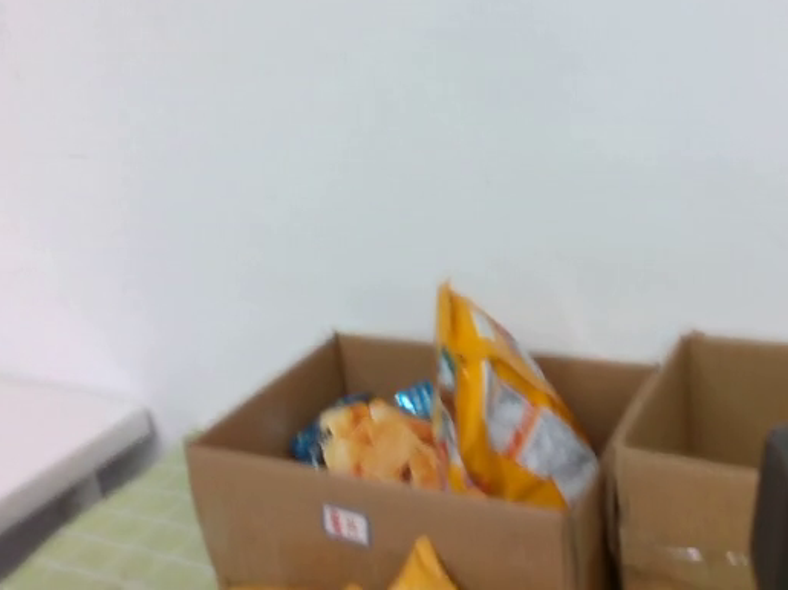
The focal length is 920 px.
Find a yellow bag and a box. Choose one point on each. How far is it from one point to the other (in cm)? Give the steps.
Yellow bag: pixel (510, 437), depth ~ 62.5 cm
Box: pixel (268, 509), depth ~ 67.0 cm
Gap across the image ~ 18.2 cm
Depth gap = 67.0 - 62.5 = 4.5 cm
Distance = sqrt(gap across the image**2 + depth gap**2) = sqrt(18.2**2 + 4.5**2) = 18.7 cm
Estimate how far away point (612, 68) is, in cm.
68.5
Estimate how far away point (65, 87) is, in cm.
93.9
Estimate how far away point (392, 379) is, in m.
0.85
